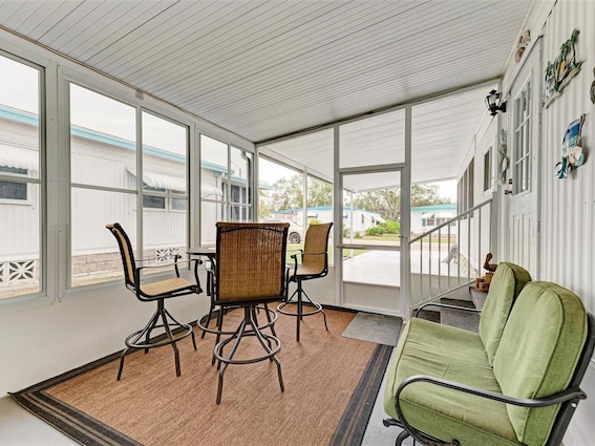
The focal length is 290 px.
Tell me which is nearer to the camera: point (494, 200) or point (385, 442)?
point (385, 442)

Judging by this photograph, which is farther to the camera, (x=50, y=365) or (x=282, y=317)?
(x=282, y=317)

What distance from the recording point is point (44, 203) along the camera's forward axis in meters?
2.29

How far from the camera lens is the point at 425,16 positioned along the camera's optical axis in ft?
7.09

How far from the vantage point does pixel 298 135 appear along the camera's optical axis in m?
4.51

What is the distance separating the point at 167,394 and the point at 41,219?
5.47 ft

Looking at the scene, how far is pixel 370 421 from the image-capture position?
1829mm

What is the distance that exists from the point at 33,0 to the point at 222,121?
2133mm

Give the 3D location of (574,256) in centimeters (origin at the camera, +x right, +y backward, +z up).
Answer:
(141, -144, -17)

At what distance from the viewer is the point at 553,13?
1.77 meters

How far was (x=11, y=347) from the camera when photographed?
2076 millimetres

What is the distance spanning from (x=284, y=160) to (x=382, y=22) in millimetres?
2828

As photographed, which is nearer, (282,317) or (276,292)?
(276,292)

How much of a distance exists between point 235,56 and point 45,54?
1452 millimetres

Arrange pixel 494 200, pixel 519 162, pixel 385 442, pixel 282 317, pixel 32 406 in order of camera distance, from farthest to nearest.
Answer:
1. pixel 282 317
2. pixel 494 200
3. pixel 519 162
4. pixel 32 406
5. pixel 385 442

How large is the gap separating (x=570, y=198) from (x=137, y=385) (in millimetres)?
3075

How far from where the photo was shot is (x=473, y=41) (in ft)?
8.37

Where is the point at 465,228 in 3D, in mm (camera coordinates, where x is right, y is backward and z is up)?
(2587, -4389, -80)

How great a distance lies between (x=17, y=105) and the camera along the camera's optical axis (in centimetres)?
217

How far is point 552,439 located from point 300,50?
279 centimetres

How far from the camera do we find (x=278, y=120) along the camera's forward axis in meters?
3.95

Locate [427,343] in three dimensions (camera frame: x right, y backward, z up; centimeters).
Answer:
(83, -181, -77)

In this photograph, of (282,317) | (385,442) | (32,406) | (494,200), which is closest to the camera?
(385,442)
